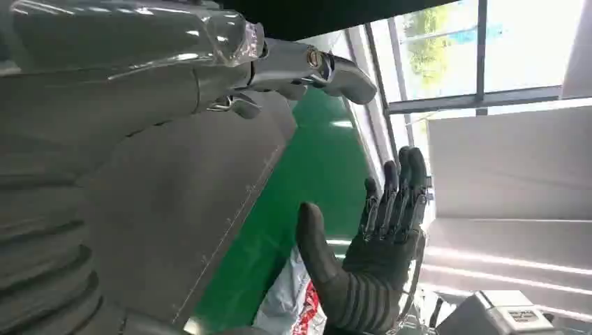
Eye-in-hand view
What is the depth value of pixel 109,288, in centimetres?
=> 22.5 centimetres
